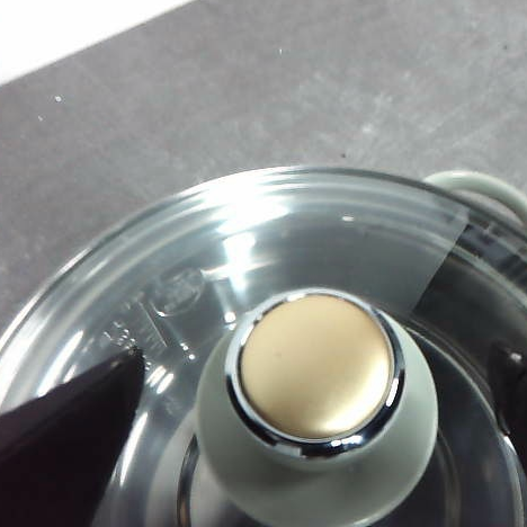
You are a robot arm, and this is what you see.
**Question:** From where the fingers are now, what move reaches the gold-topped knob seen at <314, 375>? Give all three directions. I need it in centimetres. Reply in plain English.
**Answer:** About 0.0 centimeters left, 0.2 centimeters down and 0.4 centimeters back.

